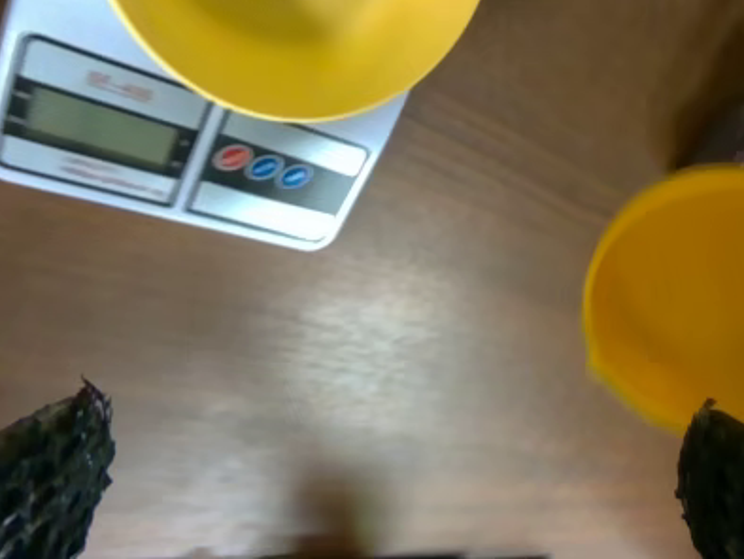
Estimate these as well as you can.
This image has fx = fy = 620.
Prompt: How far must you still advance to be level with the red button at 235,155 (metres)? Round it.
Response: 0.18

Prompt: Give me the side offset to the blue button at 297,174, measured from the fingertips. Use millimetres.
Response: 48 left

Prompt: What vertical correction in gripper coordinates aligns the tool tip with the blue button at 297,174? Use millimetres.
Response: 31 down

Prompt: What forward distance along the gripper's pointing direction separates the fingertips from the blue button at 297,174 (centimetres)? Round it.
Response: 19

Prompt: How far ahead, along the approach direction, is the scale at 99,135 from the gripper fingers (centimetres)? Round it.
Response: 16

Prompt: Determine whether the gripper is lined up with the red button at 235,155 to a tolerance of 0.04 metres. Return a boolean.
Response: False

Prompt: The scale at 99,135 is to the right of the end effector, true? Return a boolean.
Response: False

